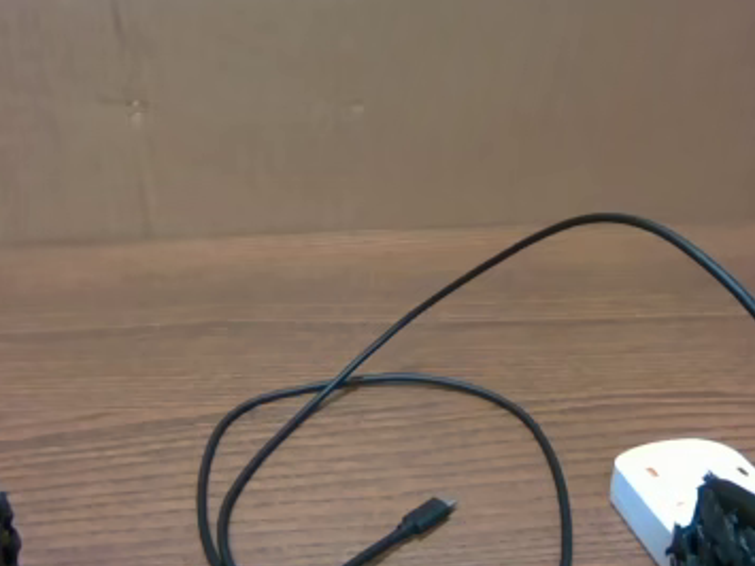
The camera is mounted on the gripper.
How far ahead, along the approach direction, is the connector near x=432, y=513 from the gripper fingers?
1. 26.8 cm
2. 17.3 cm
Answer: 2
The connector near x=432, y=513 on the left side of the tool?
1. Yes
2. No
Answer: 2
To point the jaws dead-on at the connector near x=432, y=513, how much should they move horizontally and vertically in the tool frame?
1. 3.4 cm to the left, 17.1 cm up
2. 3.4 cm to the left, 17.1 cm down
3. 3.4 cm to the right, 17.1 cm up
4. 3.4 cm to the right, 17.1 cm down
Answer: 4
